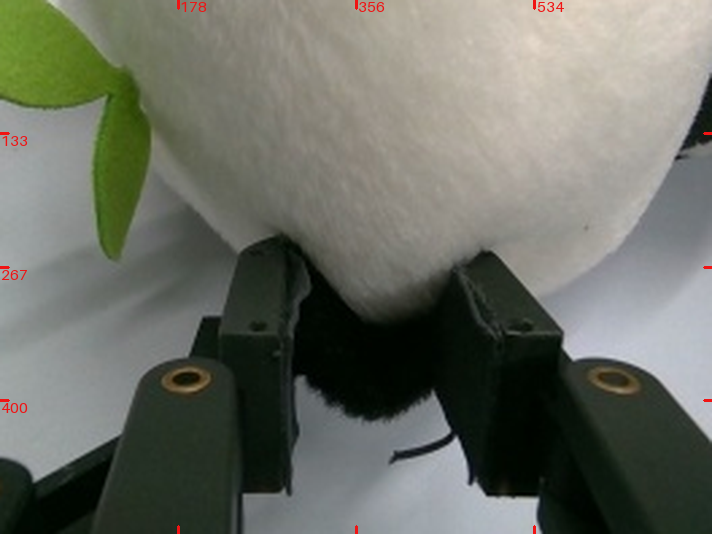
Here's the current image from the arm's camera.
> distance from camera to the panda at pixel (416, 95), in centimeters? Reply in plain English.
I'd say 9.5 cm.
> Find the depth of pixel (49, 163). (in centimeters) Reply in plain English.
Close to 13.8 cm.
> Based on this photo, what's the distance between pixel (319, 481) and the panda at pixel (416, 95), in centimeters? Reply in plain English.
Just about 8.4 cm.
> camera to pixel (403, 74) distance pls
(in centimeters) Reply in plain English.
The camera is 9.6 cm from pixel (403, 74).
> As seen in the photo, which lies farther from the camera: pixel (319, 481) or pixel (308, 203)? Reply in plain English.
Pixel (319, 481) sits farther back.
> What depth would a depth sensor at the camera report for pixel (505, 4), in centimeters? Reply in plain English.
Depth: 9.7 cm.
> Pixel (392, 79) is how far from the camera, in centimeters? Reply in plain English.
It's roughly 9.6 cm from the lens.
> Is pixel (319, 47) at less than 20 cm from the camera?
Yes.
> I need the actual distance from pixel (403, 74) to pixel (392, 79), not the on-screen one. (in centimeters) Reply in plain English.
Somewhere around 0.2 cm.
